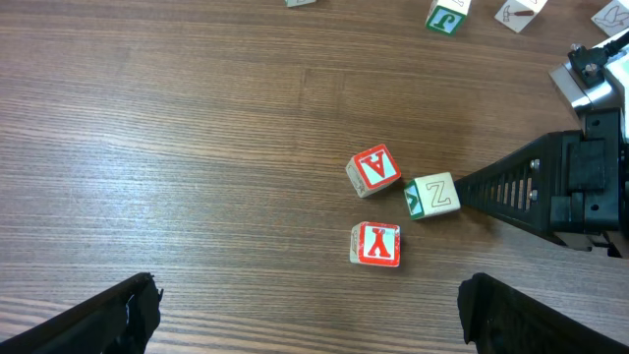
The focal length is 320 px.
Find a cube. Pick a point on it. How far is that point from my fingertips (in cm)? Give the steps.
Where the fingertips would meet: pixel (311, 290), depth ≈ 9.5 cm
Cube: pixel (374, 246), depth ≈ 22.7 cm
Forward = object depth − fingertip depth = 22.7 − 9.5 = 13.2 cm
Right of the fingertips ≈ 4.4 cm
Down from the fingertips ≈ 1.5 cm
Total distance = √(forward² + right² + down²) = √(13.2² + 4.4² + 1.5²) = 14.0 cm
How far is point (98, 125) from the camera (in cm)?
26.8
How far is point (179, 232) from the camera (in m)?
0.25
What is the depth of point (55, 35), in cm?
28.8
